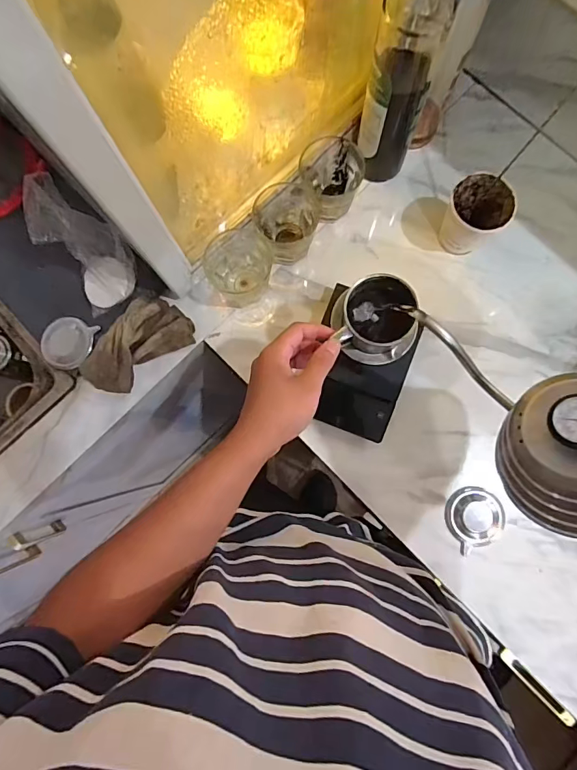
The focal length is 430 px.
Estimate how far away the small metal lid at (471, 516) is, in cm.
56.6
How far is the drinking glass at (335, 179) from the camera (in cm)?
59.6
